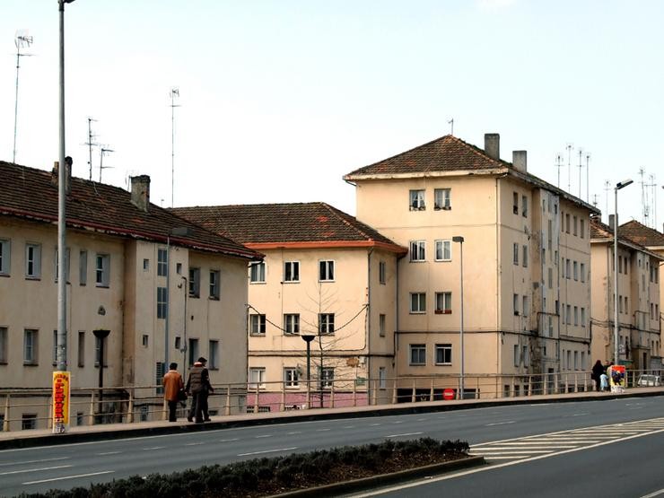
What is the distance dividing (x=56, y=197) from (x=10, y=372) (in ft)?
27.5

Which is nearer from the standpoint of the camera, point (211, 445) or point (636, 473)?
point (636, 473)

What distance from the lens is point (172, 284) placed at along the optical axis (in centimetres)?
5984

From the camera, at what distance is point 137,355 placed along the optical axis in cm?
5656

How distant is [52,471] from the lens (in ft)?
74.3

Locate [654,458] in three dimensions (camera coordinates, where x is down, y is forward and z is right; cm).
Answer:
(353, 2433, 542)

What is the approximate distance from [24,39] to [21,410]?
14.7m

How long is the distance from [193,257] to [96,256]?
7446 mm

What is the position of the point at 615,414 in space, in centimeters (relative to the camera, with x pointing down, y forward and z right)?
(489, 4288, 838)

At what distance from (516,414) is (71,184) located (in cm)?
2266

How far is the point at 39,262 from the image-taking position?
52031 mm

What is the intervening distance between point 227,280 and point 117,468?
4299cm

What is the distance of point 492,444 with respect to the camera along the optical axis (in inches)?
1107

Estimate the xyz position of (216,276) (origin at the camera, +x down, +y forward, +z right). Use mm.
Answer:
(1248, 65000, -5173)

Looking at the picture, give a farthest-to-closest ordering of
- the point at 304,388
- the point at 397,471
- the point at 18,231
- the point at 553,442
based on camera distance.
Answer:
the point at 304,388 > the point at 18,231 > the point at 553,442 > the point at 397,471

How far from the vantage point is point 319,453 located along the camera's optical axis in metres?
20.3

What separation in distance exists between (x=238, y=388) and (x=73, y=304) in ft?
41.3

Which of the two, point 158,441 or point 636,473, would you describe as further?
point 158,441

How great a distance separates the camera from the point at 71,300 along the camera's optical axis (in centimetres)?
5353

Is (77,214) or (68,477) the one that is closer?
(68,477)

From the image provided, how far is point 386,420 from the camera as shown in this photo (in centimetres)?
4194

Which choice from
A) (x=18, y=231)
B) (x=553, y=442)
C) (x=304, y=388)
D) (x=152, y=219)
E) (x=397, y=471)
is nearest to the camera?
(x=397, y=471)

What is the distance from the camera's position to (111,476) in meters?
21.1
